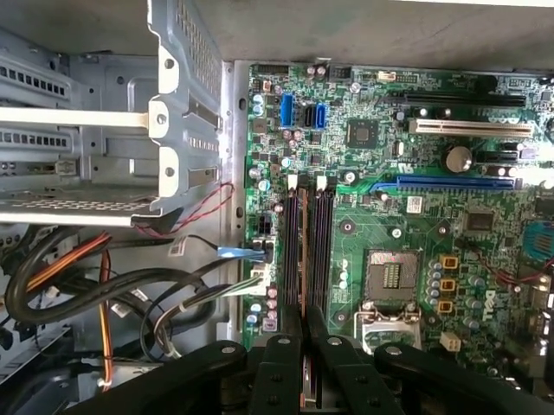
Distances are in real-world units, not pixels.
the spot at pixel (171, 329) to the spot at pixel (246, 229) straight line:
4.2 inches.
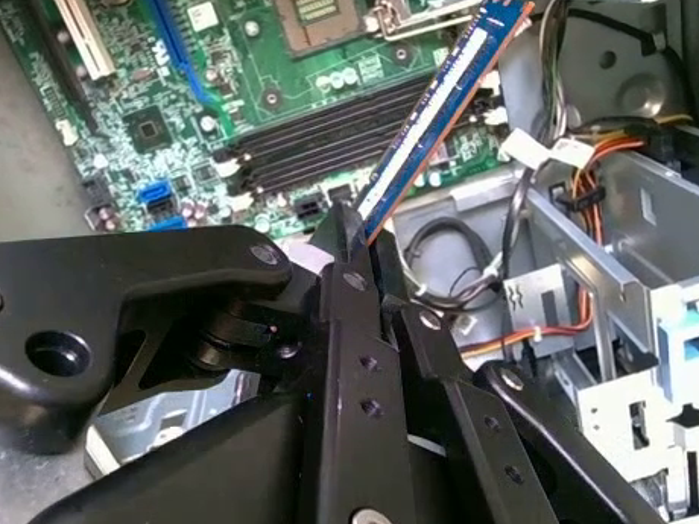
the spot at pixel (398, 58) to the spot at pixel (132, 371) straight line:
10.8 inches.
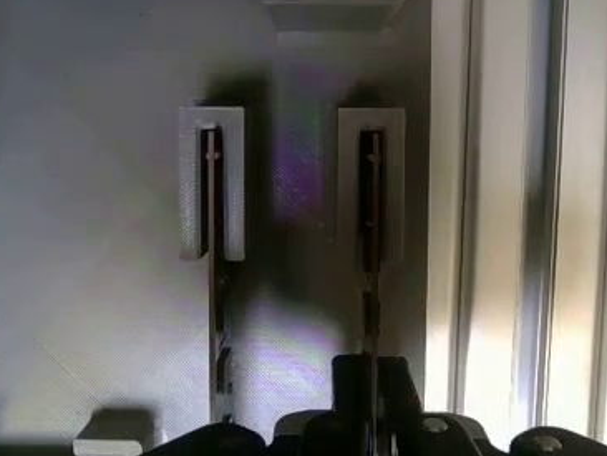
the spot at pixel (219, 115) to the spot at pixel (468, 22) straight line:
2.7 inches.
